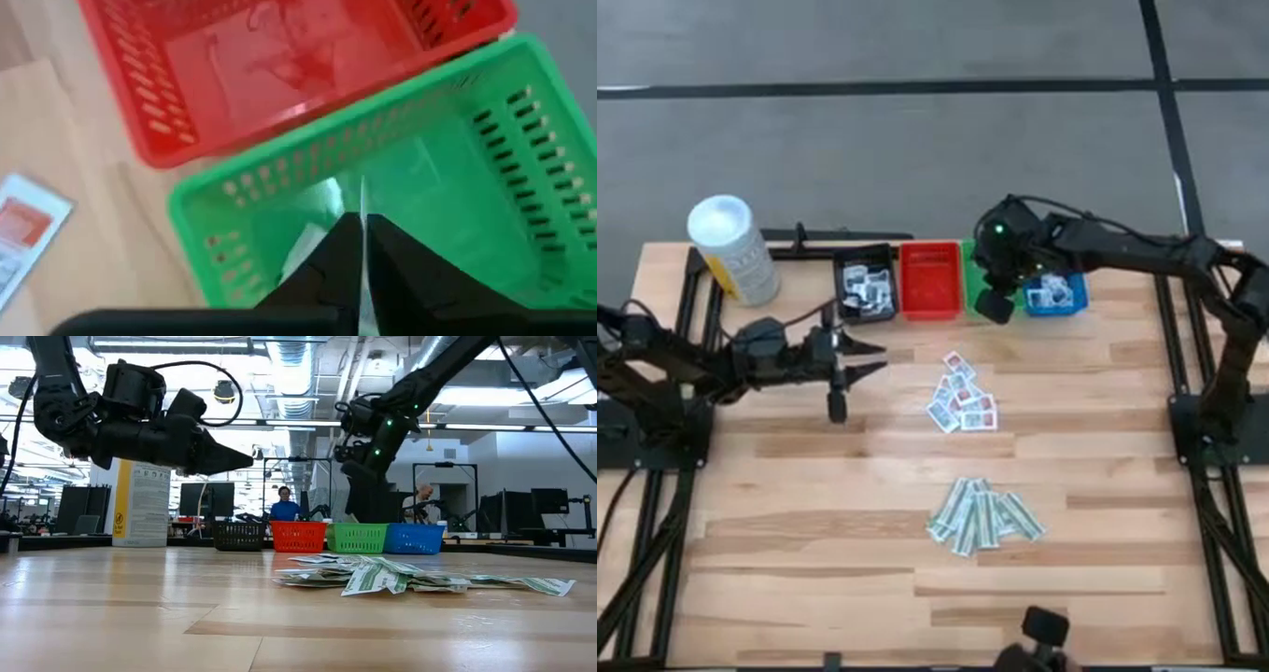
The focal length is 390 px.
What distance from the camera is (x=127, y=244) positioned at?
18.3 cm

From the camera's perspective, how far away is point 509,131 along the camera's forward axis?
0.169 metres

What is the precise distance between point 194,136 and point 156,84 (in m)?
0.032

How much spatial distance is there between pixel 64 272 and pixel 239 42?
0.135m

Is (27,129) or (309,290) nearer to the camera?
(309,290)

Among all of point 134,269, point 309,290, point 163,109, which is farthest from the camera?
point 134,269

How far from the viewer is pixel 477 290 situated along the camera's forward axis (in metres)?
0.062

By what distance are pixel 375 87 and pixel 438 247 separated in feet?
0.285

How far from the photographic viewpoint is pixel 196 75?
7.70 inches

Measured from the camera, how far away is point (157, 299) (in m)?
0.180

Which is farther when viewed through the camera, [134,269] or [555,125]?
[134,269]

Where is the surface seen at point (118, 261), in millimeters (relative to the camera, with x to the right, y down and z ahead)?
(-81, 42, 182)

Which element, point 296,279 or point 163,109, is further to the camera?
point 163,109

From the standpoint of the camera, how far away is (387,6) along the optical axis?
0.204m

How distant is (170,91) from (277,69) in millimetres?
54

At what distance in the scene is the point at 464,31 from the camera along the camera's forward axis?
170 millimetres

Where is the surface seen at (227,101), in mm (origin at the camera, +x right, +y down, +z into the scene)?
(-35, -33, 195)

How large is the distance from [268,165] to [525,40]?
109 millimetres

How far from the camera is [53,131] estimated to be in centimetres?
19.1

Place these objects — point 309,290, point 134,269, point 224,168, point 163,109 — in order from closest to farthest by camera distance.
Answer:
point 309,290 < point 224,168 < point 163,109 < point 134,269

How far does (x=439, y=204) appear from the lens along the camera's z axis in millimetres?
189

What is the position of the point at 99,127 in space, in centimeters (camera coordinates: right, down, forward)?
(-9.5, -1.9, 19.2)

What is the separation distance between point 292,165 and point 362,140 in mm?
34
